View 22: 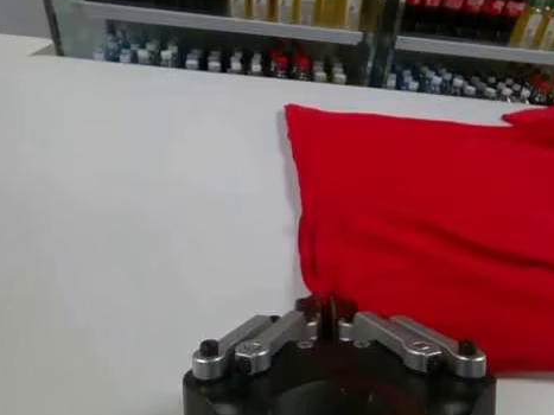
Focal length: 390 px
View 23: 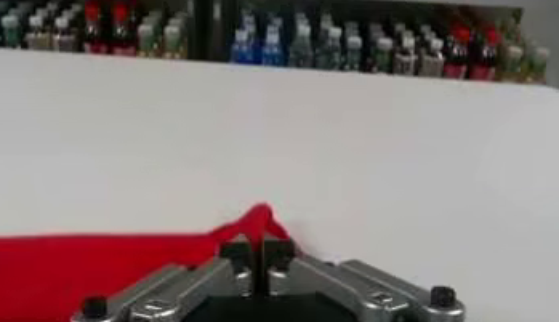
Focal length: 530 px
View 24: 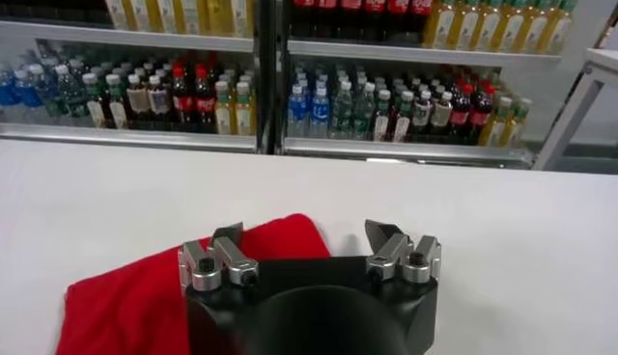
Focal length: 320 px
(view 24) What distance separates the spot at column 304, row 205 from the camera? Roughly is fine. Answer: about 258 millimetres
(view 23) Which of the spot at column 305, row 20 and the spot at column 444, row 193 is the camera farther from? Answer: the spot at column 305, row 20
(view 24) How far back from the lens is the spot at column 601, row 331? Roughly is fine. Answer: about 187 millimetres
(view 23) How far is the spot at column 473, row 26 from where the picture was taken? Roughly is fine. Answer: about 1478 millimetres
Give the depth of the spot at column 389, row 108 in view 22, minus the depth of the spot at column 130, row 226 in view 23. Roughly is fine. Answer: 167 millimetres
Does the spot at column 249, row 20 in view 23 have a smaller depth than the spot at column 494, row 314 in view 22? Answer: nope
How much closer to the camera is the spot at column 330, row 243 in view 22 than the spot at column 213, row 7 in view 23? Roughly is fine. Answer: 972 millimetres
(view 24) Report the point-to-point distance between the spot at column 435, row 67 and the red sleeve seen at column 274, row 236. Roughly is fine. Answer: about 1230 millimetres
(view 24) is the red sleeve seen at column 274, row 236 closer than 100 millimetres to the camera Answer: nope
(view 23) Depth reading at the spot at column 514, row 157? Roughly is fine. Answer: about 476 millimetres
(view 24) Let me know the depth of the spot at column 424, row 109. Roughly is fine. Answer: about 1081 millimetres
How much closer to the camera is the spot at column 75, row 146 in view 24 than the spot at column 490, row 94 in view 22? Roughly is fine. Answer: 1068 millimetres
